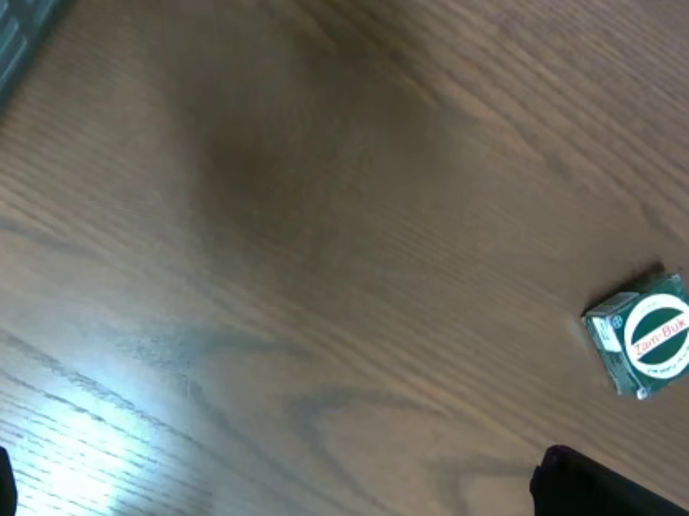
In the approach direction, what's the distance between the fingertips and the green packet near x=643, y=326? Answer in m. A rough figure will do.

0.23

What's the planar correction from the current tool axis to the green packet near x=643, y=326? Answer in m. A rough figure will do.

right by 0.25 and down by 0.10

